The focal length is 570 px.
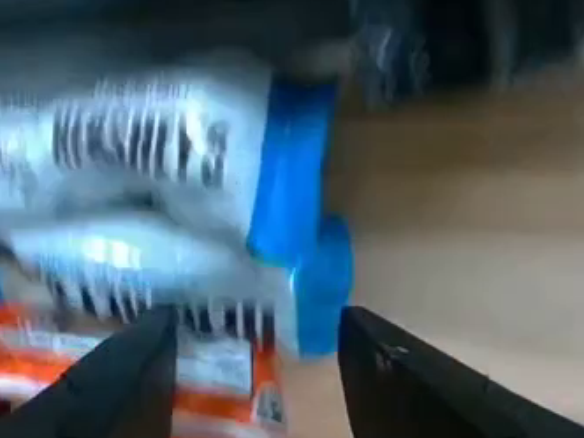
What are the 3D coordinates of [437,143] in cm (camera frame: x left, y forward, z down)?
(-2.4, 10.1, -1.3)

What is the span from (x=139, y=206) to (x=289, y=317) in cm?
3.4

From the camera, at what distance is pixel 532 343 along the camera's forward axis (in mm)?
111

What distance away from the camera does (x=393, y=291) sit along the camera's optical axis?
0.369ft

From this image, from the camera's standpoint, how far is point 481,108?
0.318 feet

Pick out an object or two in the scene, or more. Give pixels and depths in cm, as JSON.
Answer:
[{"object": "orange packet", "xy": [204, 410], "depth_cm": 11.9}]

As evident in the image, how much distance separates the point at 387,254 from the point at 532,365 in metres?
0.034

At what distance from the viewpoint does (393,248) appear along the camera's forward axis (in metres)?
0.109

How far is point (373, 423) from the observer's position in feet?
0.294

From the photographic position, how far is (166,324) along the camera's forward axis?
9.2 cm

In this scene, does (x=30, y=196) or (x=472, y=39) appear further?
(x=30, y=196)

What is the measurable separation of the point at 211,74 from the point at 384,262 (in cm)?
4.8

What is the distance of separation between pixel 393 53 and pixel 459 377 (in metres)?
0.043

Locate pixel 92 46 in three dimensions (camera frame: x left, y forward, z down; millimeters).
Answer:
(30, 84, -26)

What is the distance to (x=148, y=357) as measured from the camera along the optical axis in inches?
3.04

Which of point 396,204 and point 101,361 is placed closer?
point 101,361

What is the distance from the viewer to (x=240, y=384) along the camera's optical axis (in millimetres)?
113
